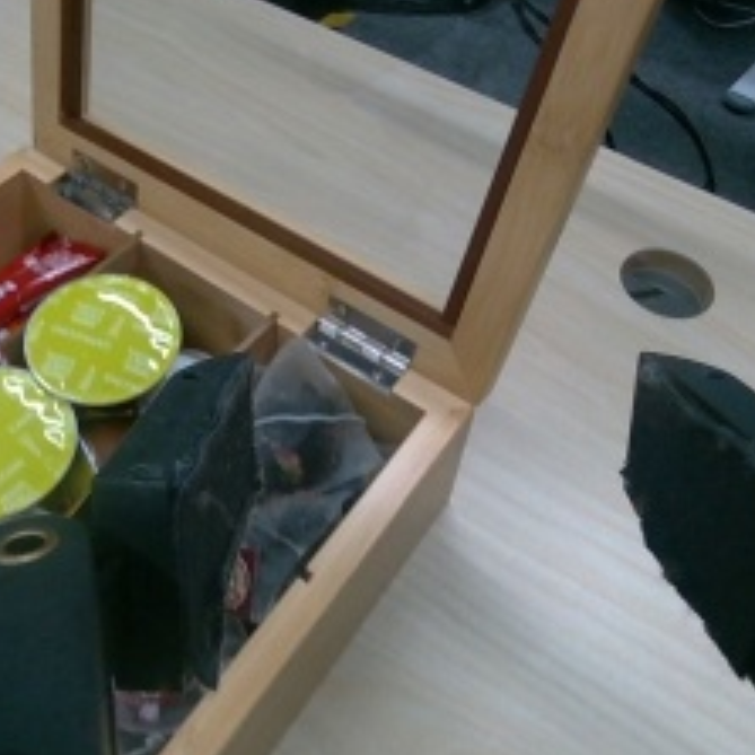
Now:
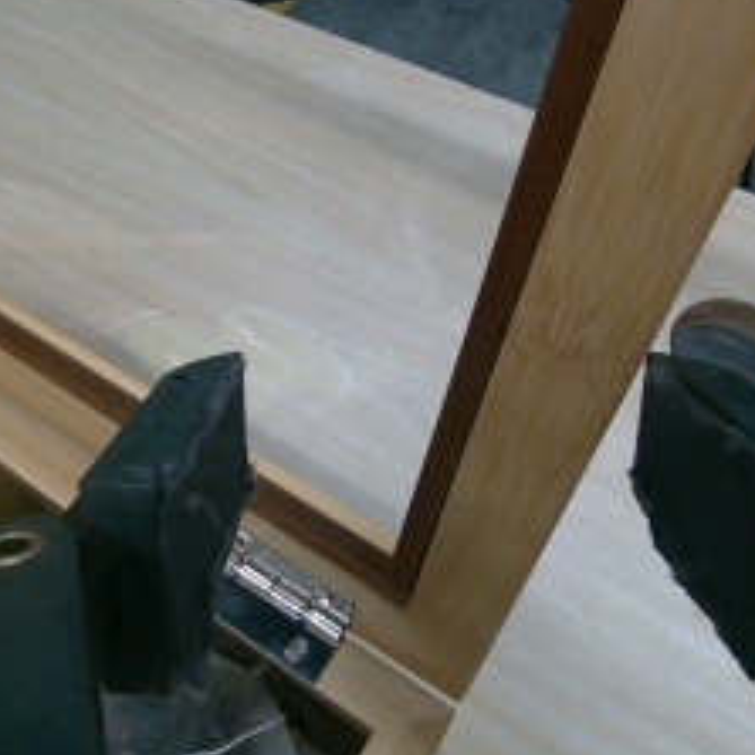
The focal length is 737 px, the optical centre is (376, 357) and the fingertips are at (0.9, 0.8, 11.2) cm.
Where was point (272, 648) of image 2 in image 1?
[360, 371]
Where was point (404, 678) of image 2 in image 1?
[443, 390]
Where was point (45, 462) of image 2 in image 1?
[214, 268]
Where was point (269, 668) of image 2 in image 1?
[356, 382]
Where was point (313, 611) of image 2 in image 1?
[388, 355]
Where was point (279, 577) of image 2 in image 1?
[367, 337]
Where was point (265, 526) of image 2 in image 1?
[360, 295]
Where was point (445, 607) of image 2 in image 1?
[474, 333]
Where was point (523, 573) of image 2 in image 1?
[525, 300]
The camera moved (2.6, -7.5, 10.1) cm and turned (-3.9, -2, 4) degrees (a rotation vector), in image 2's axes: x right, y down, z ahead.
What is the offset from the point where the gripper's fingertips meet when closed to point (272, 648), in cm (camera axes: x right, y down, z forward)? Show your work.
Same point in image 1: (360, 371)
Lens distortion: small
With the camera's turn undone = (360, 371) rotated by (3.9, 2, -4) degrees = (385, 321)
Disparity in y = 321 − 648 = -327 px
Pixels from centre = 321 − 357 = -36 px
Depth = (focal length × move down − pixels from centre × move ahead) ÷ disparity = (737 × (-7.5) − (-36) × 10.1) ÷ (-327) = (-5527.5 − (-363.6)) ÷ (-327) = -5163.9 ÷ (-327) = 15.8 cm
Right of the camera = (x − centre x) × depth ÷ focal length = (272 − 376) × 15.8 ÷ 737 = -2.2 cm
Down from the camera = (y − centre y) × depth ÷ focal length = (648 − 357) × 15.8 ÷ 737 = 6.2 cm
Offset = (right, down, depth) − fingertips = (-2.2, 6.2, 15.8) − (0.9, 0.8, 11.2) = (-3.1, 5.4, 4.6) cm
Is that point where the fingertips would close? no
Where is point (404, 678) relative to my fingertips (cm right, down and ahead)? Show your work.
Same point in image 1: (443, 390)
Lens distortion: small
With the camera's turn undone = (443, 390) rotated by (3.9, 2, -4) degrees = (469, 334)
Disparity in y = 334 − 678 = -344 px
Pixels from centre = 334 − 357 = -23 px
Depth = (focal length × move down − pixels from centre × move ahead) ÷ disparity = (737 × (-7.5) − (-23) × 10.1) ÷ (-344) = (-5527.5 − (-232.3)) ÷ (-344) = -5295.2 ÷ (-344) = 15.4 cm
Right of the camera = (x − centre x) × depth ÷ focal length = (404 − 376) × 15.4 ÷ 737 = 0.6 cm
Down from the camera = (y − centre y) × depth ÷ focal length = (678 − 357) × 15.4 ÷ 737 = 6.7 cm
Offset = (right, down, depth) − fingertips = (0.6, 6.7, 15.4) − (0.9, 0.8, 11.2) = (-0.3, 5.9, 4.2) cm
Is that point where the fingertips would close? no
